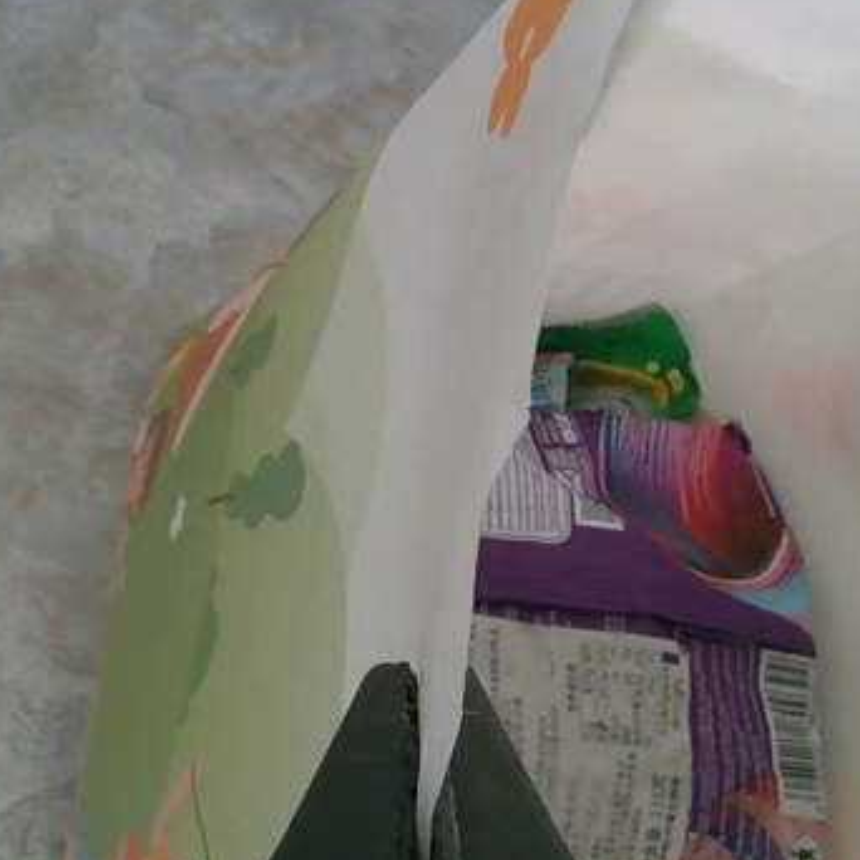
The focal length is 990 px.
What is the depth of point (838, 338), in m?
0.224
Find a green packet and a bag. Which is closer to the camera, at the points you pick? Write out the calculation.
Green packet: at (629, 358), depth ≈ 27.0 cm
Bag: at (858, 94), depth ≈ 17.5 cm
Comparison: 17.5 < 27.0
Closer to the camera: bag
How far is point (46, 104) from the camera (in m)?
0.344
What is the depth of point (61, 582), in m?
0.304
